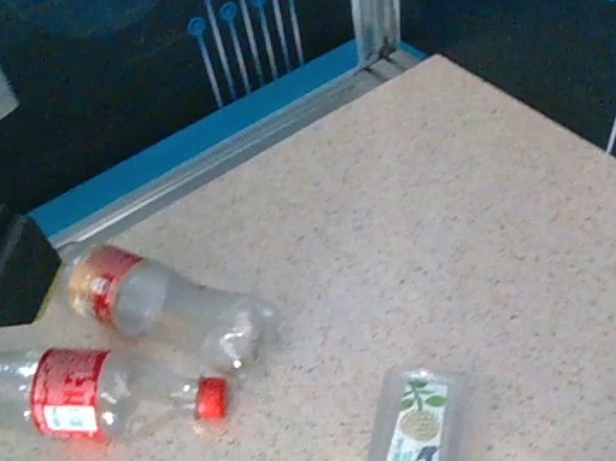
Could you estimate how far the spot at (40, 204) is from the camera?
Roughly 0.699m.
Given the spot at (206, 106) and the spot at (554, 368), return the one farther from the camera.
The spot at (206, 106) sits farther back.
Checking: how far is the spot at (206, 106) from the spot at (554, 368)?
Close to 0.464m.
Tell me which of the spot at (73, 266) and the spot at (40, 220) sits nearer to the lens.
Going with the spot at (73, 266).
